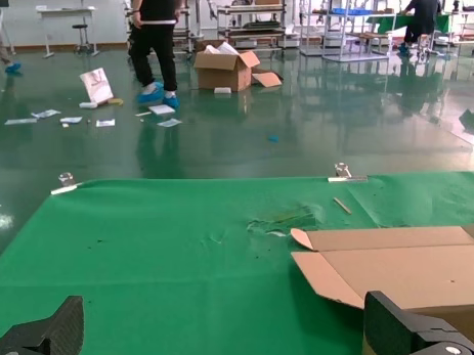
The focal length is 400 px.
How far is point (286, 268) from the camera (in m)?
0.568
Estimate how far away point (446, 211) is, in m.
0.704
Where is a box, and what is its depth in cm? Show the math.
Position in the image: (218, 70)
Opposite edges: (198, 72), (251, 70)
Span in the image = sqrt((251 - 198)**2 + (72 - 70)**2) = 53 px
Actual span ~ 54.6 cm
Distance from the camera = focal length * actual span / span in the image = 400 * 54.6 / 53 = 412.1 cm
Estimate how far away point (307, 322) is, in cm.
47.6
